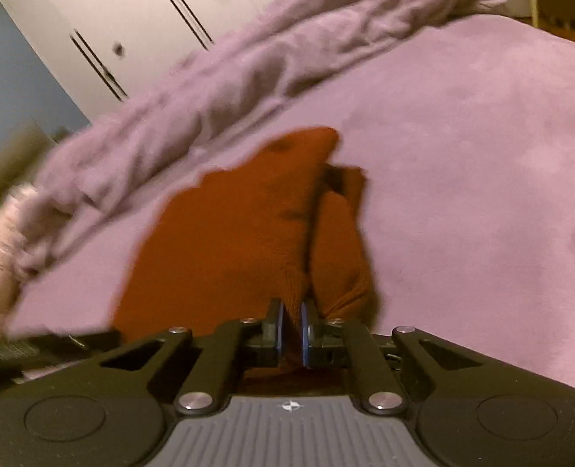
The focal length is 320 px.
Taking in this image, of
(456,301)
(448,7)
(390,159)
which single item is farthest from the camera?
(448,7)

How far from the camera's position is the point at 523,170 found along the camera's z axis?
0.172 meters

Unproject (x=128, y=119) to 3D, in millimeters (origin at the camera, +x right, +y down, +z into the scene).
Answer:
(-431, -306, 758)

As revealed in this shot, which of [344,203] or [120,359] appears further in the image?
[344,203]

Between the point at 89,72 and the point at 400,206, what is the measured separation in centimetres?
265.6

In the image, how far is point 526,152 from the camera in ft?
0.587

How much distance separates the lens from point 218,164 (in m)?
0.474

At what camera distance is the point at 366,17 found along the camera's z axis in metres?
0.447

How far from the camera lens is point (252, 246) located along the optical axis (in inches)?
7.03

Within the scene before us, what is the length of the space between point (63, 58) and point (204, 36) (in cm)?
123.5

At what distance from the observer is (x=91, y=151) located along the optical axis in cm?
72.0

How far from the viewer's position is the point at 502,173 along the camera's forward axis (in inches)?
7.17

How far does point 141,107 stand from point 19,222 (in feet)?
1.588

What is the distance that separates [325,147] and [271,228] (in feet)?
0.252

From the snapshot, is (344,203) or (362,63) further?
(362,63)

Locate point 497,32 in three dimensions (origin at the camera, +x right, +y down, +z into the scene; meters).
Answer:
(0.296, -0.284, 0.315)

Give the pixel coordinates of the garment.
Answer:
[225,233]

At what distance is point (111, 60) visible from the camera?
1.868 metres
